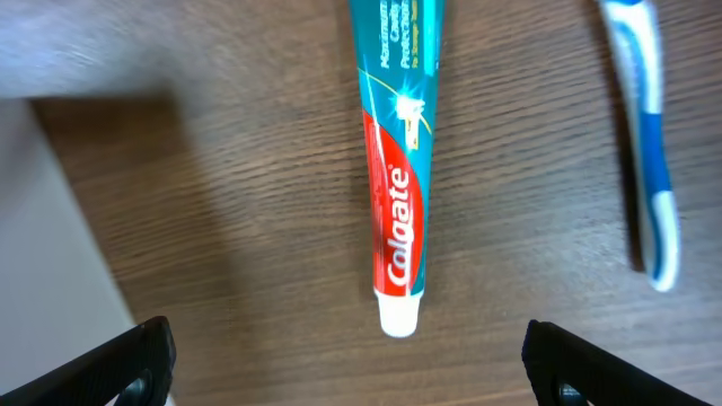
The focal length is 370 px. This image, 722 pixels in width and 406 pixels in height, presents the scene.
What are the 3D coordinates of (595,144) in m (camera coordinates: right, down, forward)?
(0.091, -0.022, 0.139)

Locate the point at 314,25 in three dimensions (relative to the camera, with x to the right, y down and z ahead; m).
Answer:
(-0.015, -0.062, 0.128)

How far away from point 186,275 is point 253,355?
2.22 inches

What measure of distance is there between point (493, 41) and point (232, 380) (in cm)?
20.7

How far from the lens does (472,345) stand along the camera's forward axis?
7.17 inches

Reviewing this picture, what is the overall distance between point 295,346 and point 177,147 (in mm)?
113

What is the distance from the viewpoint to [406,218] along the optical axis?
5.31 inches

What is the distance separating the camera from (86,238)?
166 millimetres

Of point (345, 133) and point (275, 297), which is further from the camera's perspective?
point (275, 297)

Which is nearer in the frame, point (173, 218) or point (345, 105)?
point (345, 105)

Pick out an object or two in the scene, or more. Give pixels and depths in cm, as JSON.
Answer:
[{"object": "toothpaste", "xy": [396, 169], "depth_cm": 12.9}]

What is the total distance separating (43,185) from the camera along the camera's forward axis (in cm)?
15.1

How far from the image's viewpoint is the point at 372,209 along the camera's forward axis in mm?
138

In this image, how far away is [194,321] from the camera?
0.185m

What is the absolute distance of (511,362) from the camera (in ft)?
0.608

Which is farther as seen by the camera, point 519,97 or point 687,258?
point 687,258

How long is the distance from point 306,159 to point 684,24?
0.139 metres

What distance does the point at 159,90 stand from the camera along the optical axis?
0.458 feet
